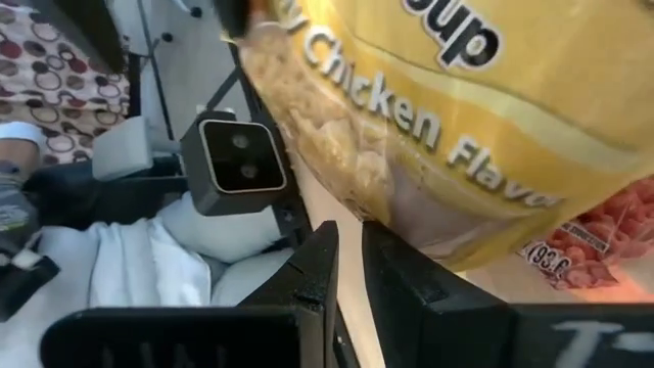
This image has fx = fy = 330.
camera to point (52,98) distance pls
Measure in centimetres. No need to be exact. 219 cm.
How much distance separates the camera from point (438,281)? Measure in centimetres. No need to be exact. 7 cm.
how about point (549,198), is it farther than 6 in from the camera Nope.
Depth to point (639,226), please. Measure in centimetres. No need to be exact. 10 cm.
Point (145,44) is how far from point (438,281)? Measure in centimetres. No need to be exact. 285 cm.
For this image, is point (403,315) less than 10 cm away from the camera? Yep.
